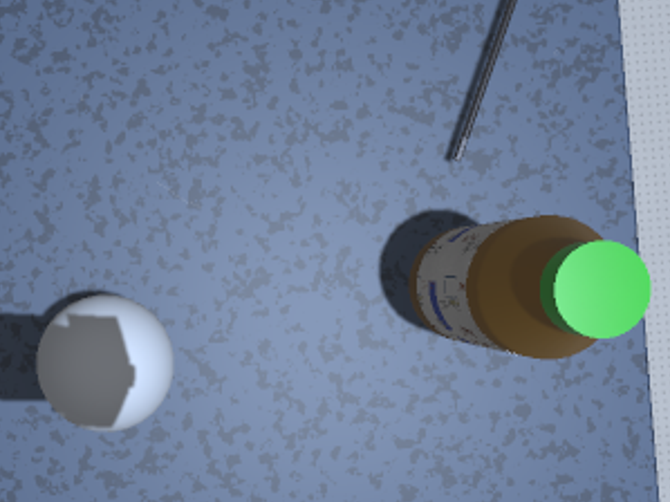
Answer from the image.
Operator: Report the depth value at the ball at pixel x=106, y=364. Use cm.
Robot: 41.4 cm
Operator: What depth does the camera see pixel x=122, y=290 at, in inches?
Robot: 18.6 in
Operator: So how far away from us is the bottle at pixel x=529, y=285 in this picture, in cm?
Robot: 36.8 cm
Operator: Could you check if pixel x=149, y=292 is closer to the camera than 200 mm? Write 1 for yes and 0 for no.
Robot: 0
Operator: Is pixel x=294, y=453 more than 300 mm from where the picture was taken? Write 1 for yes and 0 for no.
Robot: 1
